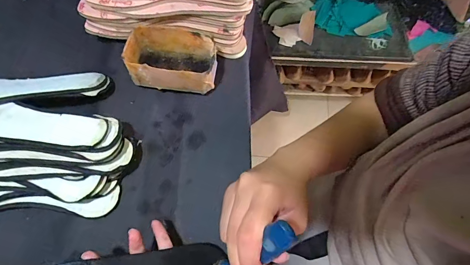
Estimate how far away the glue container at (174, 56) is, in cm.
45.6
